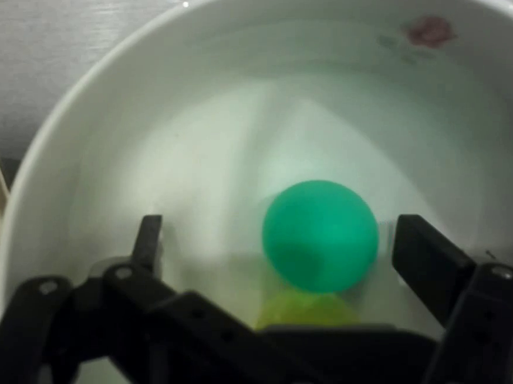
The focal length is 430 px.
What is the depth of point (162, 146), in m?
0.159
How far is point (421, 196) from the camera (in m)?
0.158
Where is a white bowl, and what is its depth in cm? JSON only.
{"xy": [271, 89], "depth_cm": 15.3}
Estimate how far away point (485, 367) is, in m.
0.075
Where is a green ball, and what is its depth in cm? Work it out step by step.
Location: (321, 223)
Endpoints: (320, 180), (320, 292)
Size in pixels = 292 − 180 = 112 px
True size ≈ 4.3 cm
Distance from the camera = focal length × true size ÷ size in pixels = 430 × 4.3 ÷ 112 = 16.5 cm
